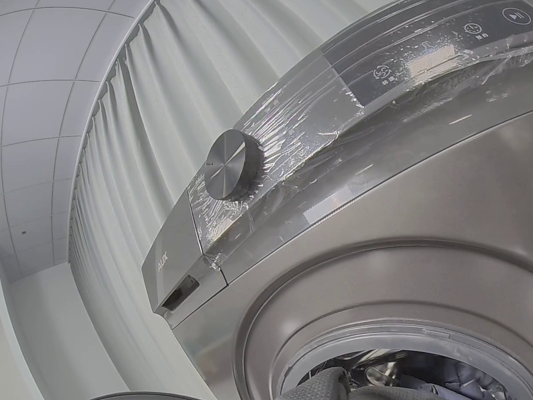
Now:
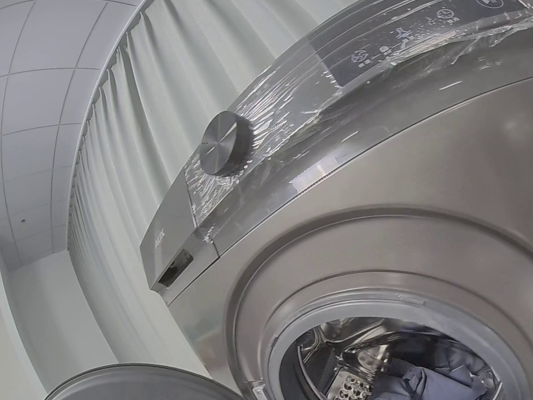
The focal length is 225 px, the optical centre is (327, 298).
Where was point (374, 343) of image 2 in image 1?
[382, 360]
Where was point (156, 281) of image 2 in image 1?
[159, 305]
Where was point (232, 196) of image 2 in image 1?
[241, 222]
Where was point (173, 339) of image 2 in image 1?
[177, 359]
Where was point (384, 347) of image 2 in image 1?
[392, 363]
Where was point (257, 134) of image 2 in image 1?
[268, 155]
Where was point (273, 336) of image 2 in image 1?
[287, 366]
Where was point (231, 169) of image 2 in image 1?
[240, 194]
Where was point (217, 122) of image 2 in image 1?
[222, 141]
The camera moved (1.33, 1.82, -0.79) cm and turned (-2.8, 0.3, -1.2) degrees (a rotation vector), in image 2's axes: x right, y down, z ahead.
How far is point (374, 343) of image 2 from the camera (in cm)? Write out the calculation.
Same point in image 1: (382, 360)
Lens distortion: small
Corrected for the turn = (382, 360) rotated by (2.8, -0.3, 1.2) degrees = (379, 349)
Disparity in y = 349 − 343 = 6 px, too small to triangulate
Estimated depth ≈ 57.4 cm
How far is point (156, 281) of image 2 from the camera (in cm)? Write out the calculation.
Same point in image 1: (159, 305)
Lens distortion: too large to triangulate
Estimated depth ≈ 30.4 cm
